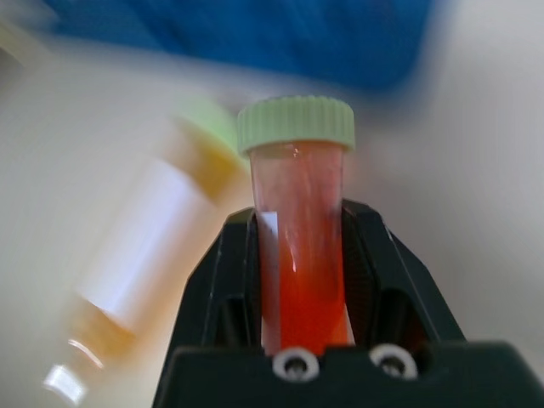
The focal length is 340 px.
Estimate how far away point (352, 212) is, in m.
0.09
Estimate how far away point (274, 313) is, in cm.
8.7
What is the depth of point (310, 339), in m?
0.09
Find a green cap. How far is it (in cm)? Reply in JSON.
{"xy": [287, 118], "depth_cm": 8.2}
